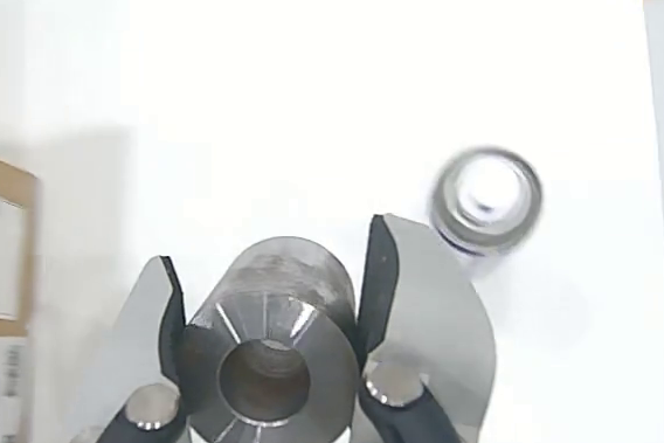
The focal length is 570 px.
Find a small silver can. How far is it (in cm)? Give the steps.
Pixel: (486, 195)
Edges: (449, 162), (523, 240)
Apparent size = sqrt((523 - 449)^2 + (240 - 162)^2) = 108 px
Real size: about 4.1 cm
Depth = focal length * real size / apparent size = 570 * 4.1 / 108 = 21.6 cm
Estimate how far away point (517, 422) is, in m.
0.29
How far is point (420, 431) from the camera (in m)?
0.08
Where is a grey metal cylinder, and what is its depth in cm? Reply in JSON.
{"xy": [268, 362], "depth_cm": 10.7}
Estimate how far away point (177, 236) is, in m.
0.35
